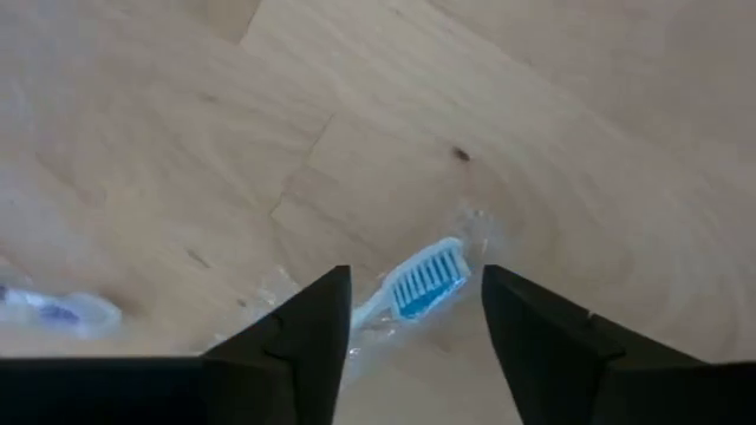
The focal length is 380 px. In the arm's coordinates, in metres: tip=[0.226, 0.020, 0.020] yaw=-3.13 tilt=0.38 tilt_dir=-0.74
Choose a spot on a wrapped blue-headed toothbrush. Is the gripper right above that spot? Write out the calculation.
Wrapped blue-headed toothbrush: at (421, 283)
Where the gripper would land: (427, 264)
Offset right in the picture ≈ -0.002 m
Offset up in the picture ≈ -0.007 m
Picture right, in the arm's axes = (cos(yaw), sin(yaw)) = (cos(-3.13), sin(-3.13)) = (-1.000, -0.012)
Picture up, in the arm's axes = (-sin(yaw), cos(yaw)) = (0.012, -1.000)
Move = offset right · picture right + offset up · picture up = -0.002 · (-1.000, -0.012) + (-0.007) · (0.012, -1.000) = (0.002, 0.007) m
Target = tip + move = (0.226, 0.020) + (0.002, 0.007) = (0.228, 0.027) m
Distance to move = √(0.002² + 0.007²) = 0.007 m
Lined up (within 0.02 m)? 0.007 < 0.02, so yes
